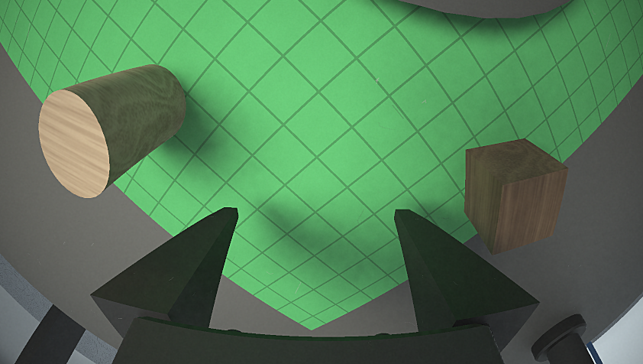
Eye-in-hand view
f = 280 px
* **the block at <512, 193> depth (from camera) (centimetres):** 10.7
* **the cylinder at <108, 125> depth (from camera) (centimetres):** 7.7
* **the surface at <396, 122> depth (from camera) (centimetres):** 13.7
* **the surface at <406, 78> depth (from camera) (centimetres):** 12.6
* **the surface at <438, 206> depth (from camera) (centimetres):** 16.0
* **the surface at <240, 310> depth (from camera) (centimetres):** 21.3
